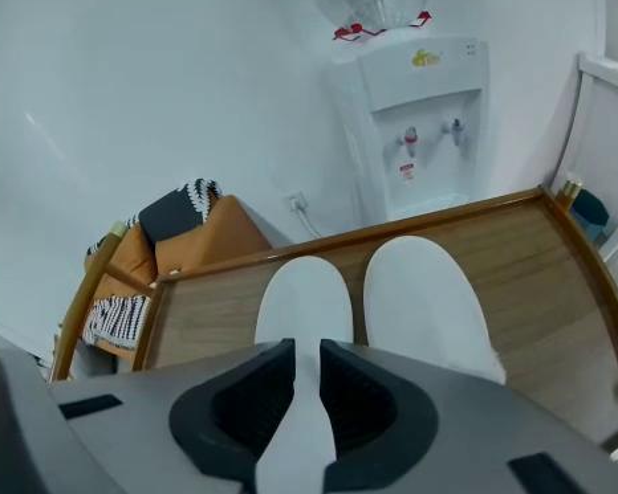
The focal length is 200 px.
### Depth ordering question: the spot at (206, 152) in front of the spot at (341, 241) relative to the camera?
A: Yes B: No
B

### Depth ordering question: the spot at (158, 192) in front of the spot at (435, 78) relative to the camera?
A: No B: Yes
A

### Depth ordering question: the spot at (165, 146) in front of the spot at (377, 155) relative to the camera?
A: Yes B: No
B

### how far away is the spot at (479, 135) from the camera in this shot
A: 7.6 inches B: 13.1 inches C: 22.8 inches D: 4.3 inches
B

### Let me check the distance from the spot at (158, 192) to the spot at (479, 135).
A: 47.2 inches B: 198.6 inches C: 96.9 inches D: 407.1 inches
A

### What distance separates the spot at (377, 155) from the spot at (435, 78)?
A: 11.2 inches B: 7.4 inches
B

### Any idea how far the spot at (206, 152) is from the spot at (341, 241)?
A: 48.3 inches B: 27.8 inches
B

